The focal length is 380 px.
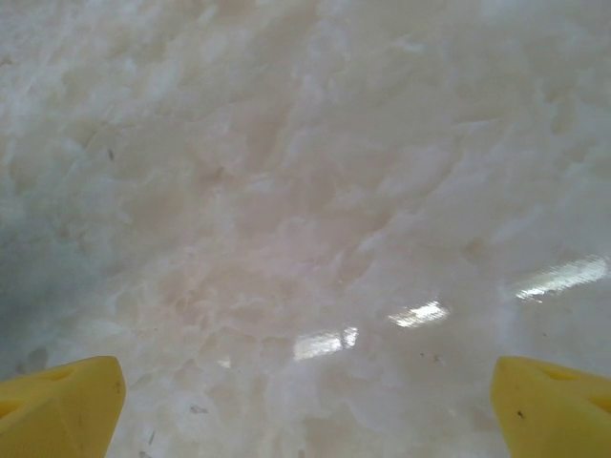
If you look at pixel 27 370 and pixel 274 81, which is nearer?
pixel 274 81

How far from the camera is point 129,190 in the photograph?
0.286m

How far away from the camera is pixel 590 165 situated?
0.180m

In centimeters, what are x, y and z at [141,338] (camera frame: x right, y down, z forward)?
(-11.4, 7.3, 25.8)

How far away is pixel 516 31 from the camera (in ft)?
0.669

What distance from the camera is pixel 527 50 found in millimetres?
200

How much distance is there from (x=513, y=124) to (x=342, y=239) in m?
0.109

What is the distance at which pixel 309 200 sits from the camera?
23.1 centimetres

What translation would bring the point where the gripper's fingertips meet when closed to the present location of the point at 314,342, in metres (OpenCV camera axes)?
(0.004, 0.027, 0.121)

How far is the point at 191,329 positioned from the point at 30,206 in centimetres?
20.4

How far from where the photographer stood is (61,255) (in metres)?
0.301

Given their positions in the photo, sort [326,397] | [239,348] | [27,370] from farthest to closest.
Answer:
1. [27,370]
2. [239,348]
3. [326,397]

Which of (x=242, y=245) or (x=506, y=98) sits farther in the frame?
(x=242, y=245)

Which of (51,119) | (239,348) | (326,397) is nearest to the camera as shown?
(326,397)

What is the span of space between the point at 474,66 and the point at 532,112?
41mm

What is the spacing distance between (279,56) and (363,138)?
0.090m

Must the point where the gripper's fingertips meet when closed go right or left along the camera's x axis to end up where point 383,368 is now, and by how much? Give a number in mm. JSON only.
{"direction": "right", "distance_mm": 40}

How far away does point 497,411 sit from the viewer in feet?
0.301

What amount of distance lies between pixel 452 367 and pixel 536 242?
7.4 cm

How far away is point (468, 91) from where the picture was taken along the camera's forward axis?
0.681 feet

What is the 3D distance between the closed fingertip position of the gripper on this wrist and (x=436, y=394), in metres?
0.123

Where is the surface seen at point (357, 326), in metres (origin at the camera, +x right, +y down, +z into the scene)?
(0.028, 0.052, 0.207)

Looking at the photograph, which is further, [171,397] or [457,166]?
[171,397]

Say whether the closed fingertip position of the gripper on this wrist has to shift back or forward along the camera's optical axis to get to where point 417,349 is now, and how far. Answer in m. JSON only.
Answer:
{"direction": "forward", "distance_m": 0.101}

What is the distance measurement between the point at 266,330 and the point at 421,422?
0.319ft

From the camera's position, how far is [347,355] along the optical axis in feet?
0.676

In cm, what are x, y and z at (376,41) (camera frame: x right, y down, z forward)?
(4.4, -12.0, 23.4)
